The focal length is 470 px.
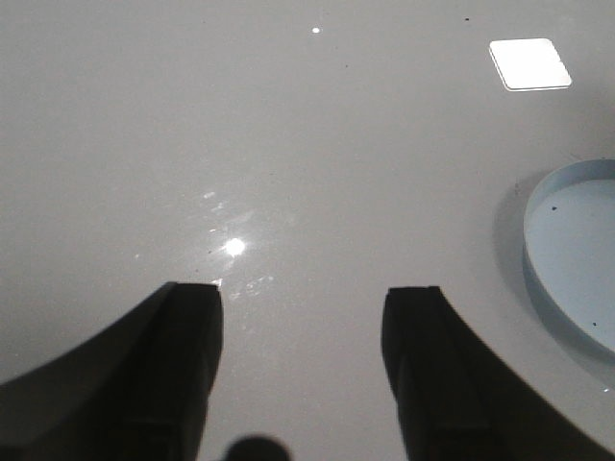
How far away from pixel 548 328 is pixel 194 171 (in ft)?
1.03

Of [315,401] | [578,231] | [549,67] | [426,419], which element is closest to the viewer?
[426,419]

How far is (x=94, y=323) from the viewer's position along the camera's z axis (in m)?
0.35

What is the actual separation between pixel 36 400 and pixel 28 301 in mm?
334

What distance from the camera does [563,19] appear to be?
55.3cm

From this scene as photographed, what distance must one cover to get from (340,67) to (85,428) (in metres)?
0.47

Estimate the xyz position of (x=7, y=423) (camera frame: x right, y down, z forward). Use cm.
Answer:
(-4.1, 2.9, 6.5)

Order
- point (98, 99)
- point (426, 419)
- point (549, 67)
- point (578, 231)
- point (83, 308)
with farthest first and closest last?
point (549, 67), point (98, 99), point (578, 231), point (83, 308), point (426, 419)

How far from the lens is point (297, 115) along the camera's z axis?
1.514 feet

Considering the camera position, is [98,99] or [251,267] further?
[98,99]

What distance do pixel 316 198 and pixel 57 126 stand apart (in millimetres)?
255

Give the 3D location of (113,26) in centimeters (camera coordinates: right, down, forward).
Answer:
(-21.5, -20.2, 52.5)

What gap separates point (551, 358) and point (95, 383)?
349 millimetres

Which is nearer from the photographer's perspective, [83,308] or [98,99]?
[83,308]

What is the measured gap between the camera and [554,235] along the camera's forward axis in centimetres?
39.5

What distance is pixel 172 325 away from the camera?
0.10 m

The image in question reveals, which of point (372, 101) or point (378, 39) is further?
point (378, 39)

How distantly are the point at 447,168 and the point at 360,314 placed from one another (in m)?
0.16

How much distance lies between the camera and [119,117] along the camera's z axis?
45.4 centimetres

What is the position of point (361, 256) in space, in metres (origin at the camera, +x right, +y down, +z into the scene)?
(0.043, 0.039, 0.381)

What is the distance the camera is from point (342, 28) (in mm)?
534

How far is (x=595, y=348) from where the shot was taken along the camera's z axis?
0.35m

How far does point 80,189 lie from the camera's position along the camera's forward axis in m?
0.41
